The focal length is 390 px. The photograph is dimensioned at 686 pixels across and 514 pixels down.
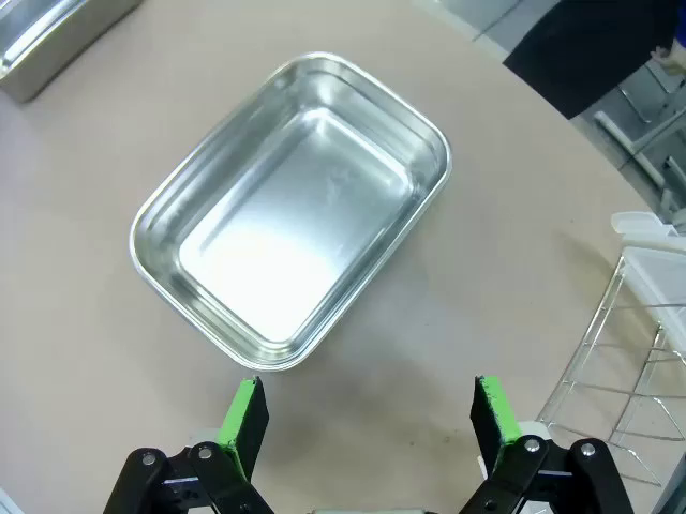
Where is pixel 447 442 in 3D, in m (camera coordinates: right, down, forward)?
(0.074, 0.126, 0.252)

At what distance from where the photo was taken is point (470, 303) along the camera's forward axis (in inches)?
10.64

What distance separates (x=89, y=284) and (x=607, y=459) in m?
0.309

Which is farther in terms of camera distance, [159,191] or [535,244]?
[535,244]

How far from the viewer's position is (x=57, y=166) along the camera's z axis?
253mm

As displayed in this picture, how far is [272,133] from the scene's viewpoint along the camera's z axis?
0.263 metres

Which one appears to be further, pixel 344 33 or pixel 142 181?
pixel 344 33

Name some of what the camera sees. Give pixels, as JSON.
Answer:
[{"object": "clear lid", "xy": [649, 227]}, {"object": "wire rack", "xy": [632, 375]}]

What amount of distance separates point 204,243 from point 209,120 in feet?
0.325

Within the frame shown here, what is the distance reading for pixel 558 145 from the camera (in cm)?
30.5

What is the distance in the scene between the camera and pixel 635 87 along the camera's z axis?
1.455m

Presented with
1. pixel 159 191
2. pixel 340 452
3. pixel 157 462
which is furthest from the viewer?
pixel 340 452

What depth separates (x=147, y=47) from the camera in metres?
0.279

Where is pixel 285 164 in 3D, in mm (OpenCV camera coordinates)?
(-42, -73, 271)

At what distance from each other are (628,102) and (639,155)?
1.023 ft

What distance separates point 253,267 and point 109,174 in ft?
0.461

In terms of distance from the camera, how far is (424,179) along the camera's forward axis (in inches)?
10.58

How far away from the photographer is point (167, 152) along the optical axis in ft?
0.871
